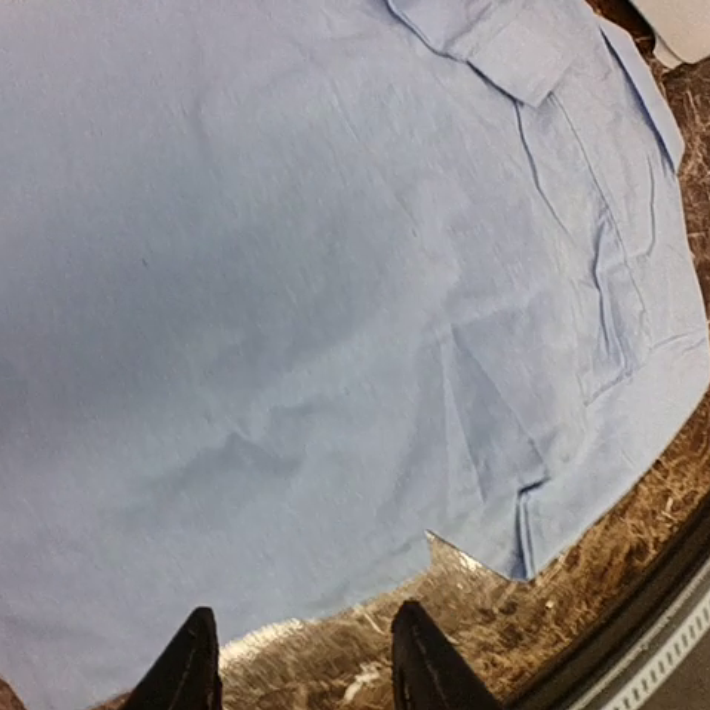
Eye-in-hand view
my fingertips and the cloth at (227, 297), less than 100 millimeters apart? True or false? false
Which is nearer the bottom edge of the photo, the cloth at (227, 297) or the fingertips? the fingertips
